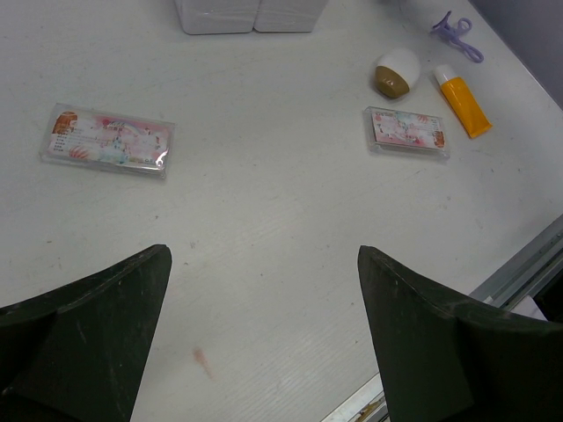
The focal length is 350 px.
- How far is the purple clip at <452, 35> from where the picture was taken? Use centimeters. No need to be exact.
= 55
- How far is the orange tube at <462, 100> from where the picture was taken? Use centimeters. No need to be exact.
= 50
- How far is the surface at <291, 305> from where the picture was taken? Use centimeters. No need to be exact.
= 35
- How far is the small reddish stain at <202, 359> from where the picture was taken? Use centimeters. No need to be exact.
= 31
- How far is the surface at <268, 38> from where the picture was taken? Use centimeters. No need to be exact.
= 46
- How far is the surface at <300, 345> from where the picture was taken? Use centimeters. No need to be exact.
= 34
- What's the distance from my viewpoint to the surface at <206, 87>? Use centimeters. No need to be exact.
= 41
